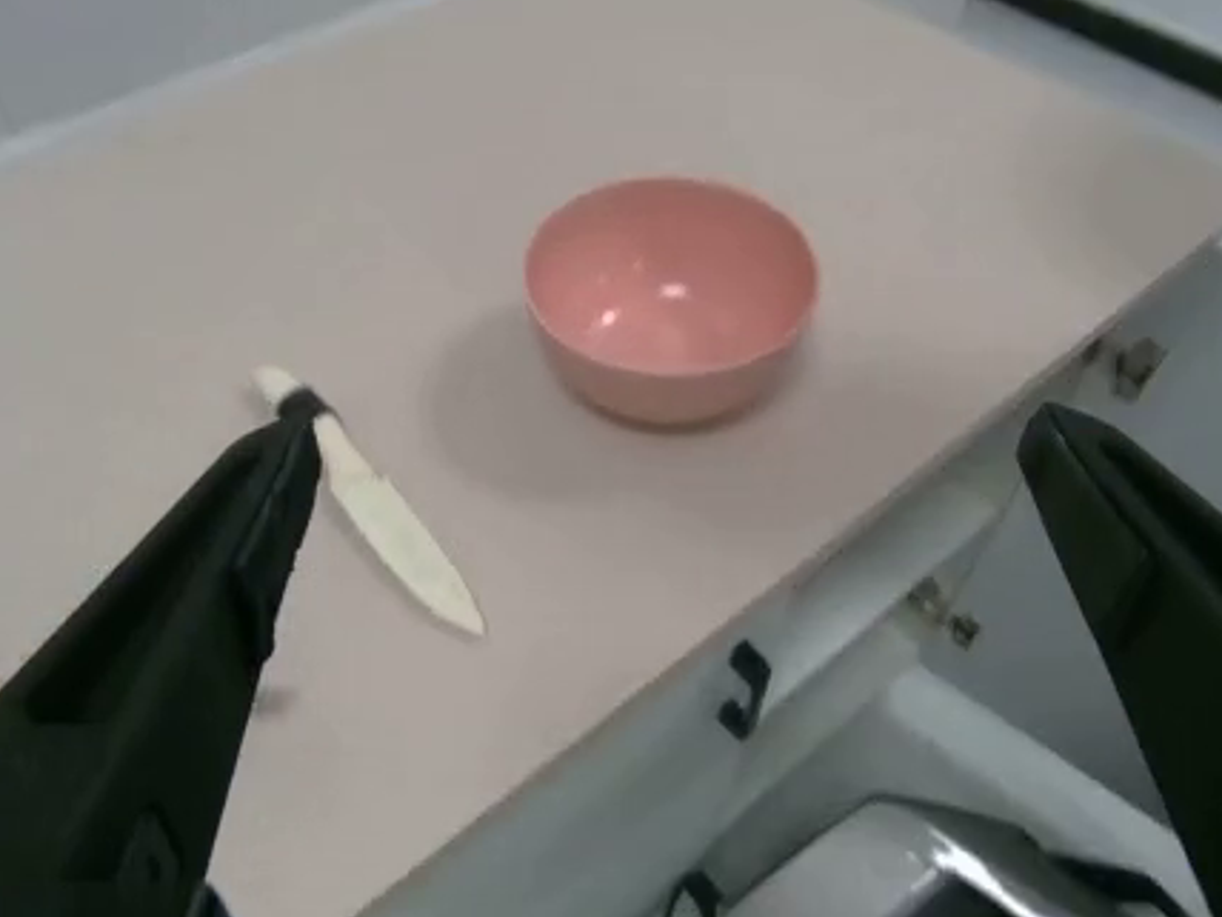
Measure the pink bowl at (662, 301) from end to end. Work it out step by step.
Actual size ≈ 14.2 cm
Edges: (529, 301), (812, 301)
Size in the image = 812 − 529 = 283 px
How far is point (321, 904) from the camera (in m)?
0.35
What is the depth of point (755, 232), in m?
0.49
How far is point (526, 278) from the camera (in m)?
0.47
